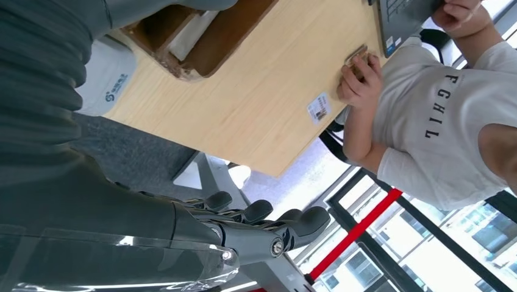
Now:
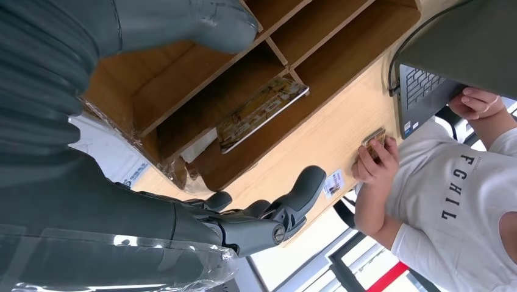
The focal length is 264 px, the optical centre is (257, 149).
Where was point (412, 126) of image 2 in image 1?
[394, 43]
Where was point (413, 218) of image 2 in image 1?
[398, 142]
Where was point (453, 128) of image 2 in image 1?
[440, 53]
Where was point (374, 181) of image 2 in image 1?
[358, 101]
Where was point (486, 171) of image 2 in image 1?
[469, 88]
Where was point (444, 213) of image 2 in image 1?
[428, 132]
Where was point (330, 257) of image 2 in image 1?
[328, 201]
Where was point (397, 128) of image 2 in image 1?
[380, 45]
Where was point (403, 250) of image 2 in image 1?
[389, 171]
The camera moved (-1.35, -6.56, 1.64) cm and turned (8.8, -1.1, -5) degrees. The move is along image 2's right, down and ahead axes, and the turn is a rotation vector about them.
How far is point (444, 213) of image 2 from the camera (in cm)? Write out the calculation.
Match in image 1: (428, 132)
Lens distortion: small
Without the rotation = (428, 132) rotated by (-8.8, 1.1, 5) degrees = (435, 188)
Disparity in y = 188 - 213 = -25 px
Pixels from centre = 188 - 149 = 39 px
Depth = (focal length * move down - pixels from centre * move ahead) / disparity = (264 * (-6.56) - 39 * 1.64) / (-25) = (-1731.84 - 63.96) / (-25) = -1795.8 / (-25) = 71.8 cm
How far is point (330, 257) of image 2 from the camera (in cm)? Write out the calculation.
Match in image 1: (328, 201)
Lens distortion: small
Without the rotation = (328, 201) rotated by (-8.8, 1.1, 5) degrees = (330, 252)
Disparity in y = 252 - 257 = -5 px, too small to triangulate
Depth ≈ 342.3 cm
